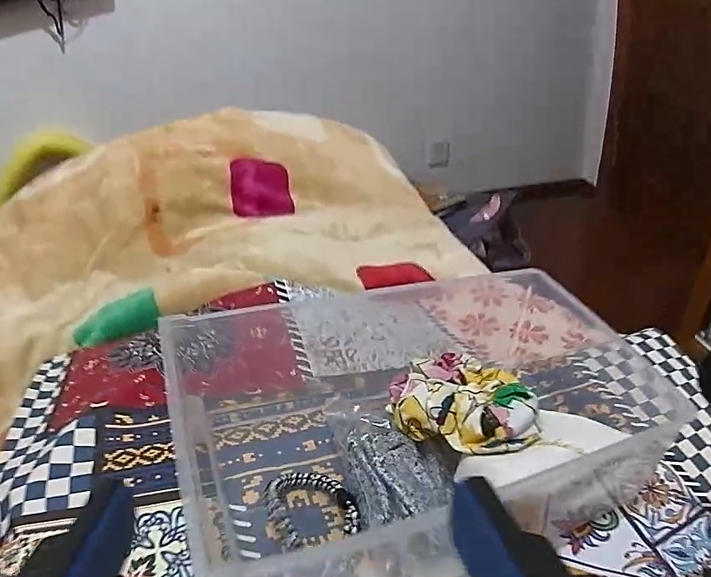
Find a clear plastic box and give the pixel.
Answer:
[312,569]

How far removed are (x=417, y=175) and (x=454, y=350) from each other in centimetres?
155.7

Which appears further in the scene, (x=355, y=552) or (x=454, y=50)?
(x=454, y=50)

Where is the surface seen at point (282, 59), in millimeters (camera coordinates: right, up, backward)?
(-196, 681, -1403)

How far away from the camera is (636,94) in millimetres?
1826

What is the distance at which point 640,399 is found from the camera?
26.1 centimetres

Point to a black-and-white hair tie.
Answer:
(312,502)

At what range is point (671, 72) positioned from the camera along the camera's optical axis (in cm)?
162.1

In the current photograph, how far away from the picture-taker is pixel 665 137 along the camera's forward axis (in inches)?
68.90

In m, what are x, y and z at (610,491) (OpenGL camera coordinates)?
(0.141, -0.103, -0.237)

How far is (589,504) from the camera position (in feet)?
0.768

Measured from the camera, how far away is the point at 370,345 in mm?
323

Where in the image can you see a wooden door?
(696, 63)

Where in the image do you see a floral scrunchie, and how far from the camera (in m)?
(466, 414), 0.230 m

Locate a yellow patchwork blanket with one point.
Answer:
(211, 230)

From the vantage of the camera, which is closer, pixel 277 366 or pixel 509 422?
pixel 509 422

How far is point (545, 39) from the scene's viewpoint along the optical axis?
1.776m

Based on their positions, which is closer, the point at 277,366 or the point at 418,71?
the point at 277,366

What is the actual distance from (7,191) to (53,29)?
468 mm

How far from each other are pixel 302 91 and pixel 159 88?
42.7 centimetres

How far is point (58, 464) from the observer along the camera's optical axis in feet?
0.851

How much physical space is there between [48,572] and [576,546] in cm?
25.9
